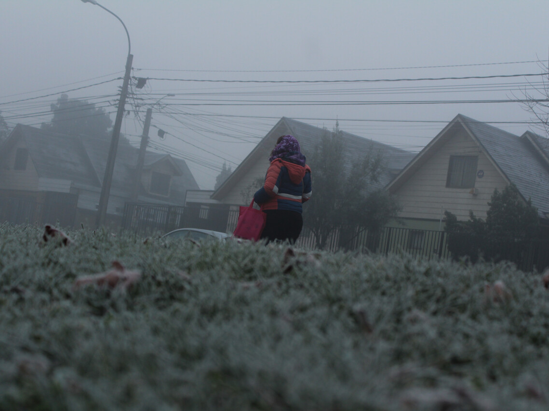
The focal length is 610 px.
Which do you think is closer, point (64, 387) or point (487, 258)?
point (64, 387)

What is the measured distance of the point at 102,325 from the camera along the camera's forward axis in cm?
185

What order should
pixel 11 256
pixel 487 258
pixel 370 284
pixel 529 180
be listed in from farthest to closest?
1. pixel 529 180
2. pixel 487 258
3. pixel 11 256
4. pixel 370 284

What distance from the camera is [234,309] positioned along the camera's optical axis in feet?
6.60

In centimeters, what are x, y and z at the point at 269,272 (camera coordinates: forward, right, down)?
(272, -2, 30)

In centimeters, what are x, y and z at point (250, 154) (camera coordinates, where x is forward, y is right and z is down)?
(2703, -107, -228)

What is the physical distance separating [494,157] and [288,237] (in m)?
16.9

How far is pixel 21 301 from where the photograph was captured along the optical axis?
2311mm

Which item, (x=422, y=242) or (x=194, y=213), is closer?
(x=422, y=242)

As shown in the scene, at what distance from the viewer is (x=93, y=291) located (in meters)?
2.31

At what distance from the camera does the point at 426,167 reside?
23133mm

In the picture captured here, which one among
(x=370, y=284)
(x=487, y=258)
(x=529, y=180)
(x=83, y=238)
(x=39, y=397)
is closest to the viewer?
(x=39, y=397)

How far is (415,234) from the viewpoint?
1884 cm

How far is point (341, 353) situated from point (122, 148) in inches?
2300

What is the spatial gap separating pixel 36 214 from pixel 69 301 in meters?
37.3

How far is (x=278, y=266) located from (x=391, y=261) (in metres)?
0.55

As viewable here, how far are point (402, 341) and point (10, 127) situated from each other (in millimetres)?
56167

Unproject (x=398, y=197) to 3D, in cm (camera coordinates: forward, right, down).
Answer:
(2333, 477, -31)

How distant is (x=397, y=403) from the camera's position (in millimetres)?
1297

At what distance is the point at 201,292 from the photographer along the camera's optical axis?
7.24 feet

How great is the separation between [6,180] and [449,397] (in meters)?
47.8

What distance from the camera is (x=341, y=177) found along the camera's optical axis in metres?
21.7

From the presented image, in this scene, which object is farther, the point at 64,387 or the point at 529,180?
the point at 529,180
